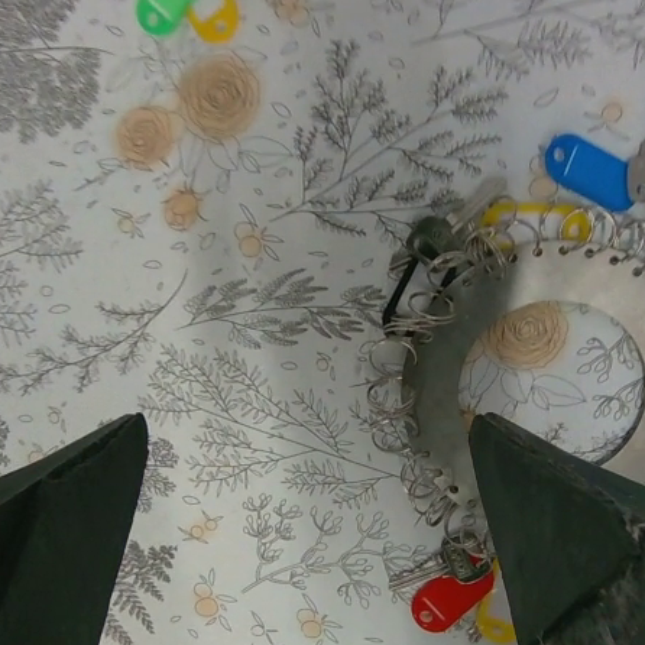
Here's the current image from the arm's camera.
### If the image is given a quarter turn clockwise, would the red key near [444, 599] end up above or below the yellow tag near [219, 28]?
Below.

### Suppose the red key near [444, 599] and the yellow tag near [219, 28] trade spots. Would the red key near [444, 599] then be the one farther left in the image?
Yes.

